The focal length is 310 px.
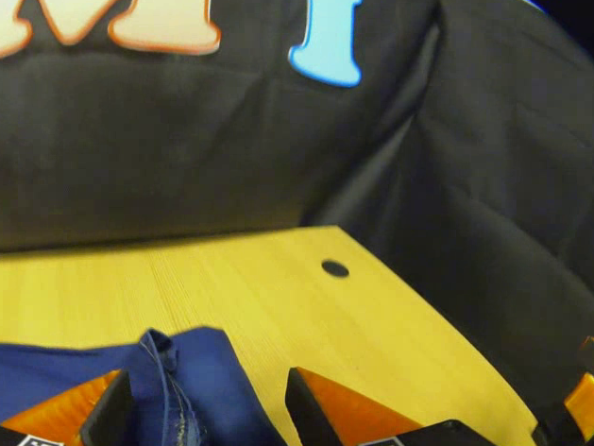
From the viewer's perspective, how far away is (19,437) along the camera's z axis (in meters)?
0.037

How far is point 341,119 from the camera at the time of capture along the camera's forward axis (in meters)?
0.493

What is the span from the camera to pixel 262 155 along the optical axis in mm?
441

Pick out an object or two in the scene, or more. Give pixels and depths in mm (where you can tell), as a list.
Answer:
- yellow table (214,289): 383 mm
- dark blue jeans (144,401)

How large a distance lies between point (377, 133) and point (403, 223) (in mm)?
258

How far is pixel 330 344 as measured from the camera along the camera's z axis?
350 millimetres

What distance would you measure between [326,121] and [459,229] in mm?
419

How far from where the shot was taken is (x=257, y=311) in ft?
1.209

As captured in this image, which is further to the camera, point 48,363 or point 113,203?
point 113,203

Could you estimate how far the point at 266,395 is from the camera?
25.4 cm

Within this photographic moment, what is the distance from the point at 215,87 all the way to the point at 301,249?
0.337m

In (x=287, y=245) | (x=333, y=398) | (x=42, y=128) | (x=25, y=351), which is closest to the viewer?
(x=333, y=398)

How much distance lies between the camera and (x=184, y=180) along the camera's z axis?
0.387m

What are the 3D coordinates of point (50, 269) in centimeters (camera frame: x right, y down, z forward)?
(-32.9, 6.4, 30.4)

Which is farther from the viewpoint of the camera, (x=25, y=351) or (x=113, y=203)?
(x=113, y=203)

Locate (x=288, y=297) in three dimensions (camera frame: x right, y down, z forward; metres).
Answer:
(-0.009, 0.117, 0.412)

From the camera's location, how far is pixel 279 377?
0.280 m

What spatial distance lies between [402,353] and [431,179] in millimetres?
439
